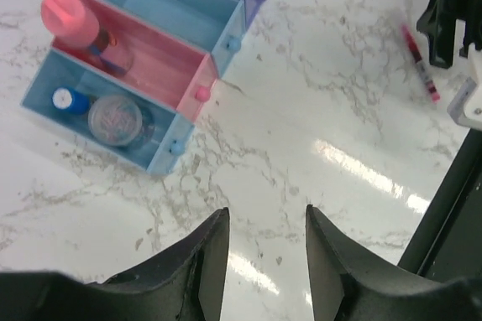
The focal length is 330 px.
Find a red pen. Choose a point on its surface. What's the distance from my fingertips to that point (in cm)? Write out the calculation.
Where the fingertips would meet: at (266, 215), depth ≈ 14.9 cm
Red pen: at (410, 40), depth ≈ 45.0 cm
Ahead = object depth − fingertip depth = 45.0 − 14.9 = 30.1 cm
Right of the fingertips ≈ 19.4 cm
Down from the fingertips ≈ -20.3 cm
Straight-line distance = √(ahead² + right² + down²) = √(30.1² + 19.4² + (-20.3)²) = 41.2 cm
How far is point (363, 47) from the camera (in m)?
0.453
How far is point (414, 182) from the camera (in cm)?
44.3
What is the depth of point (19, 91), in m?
0.434
